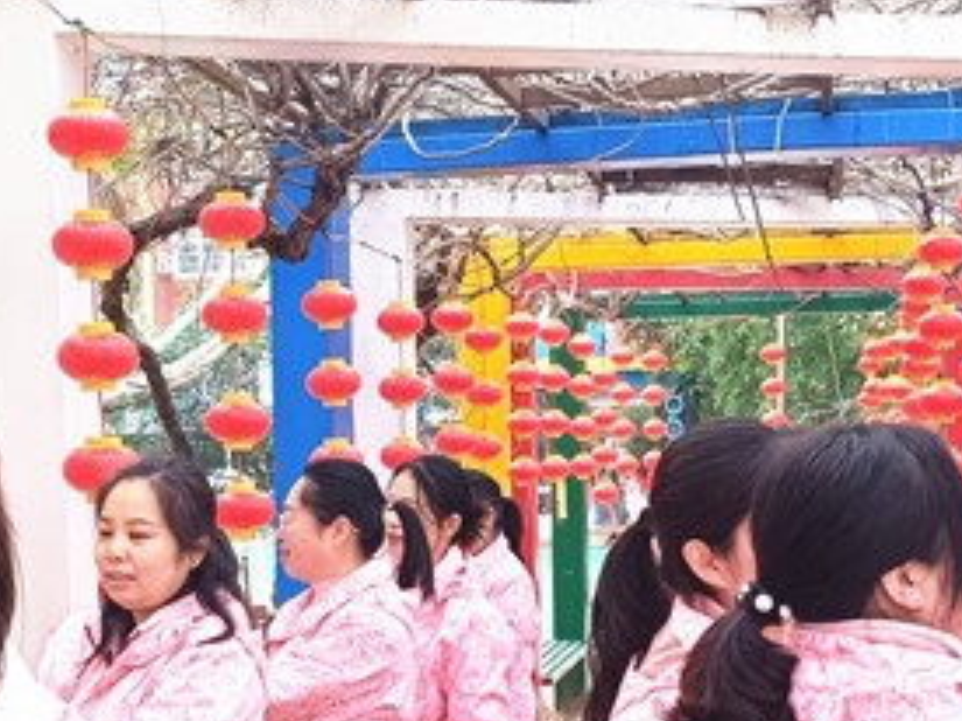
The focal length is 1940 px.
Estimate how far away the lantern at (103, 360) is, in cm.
404.0
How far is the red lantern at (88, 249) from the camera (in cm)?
420.0
